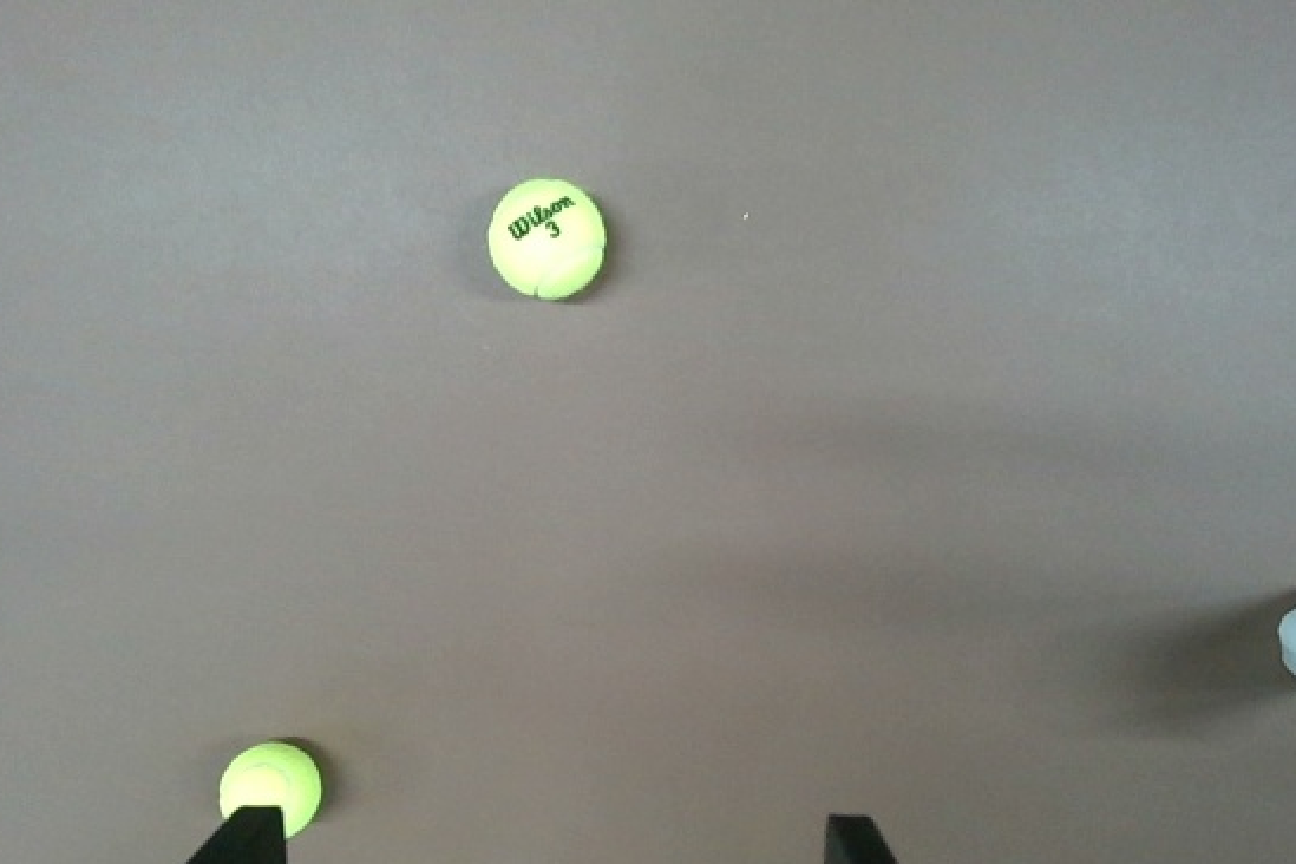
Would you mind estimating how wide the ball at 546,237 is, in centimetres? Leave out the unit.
6.7
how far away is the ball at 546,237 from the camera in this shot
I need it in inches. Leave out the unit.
20.3
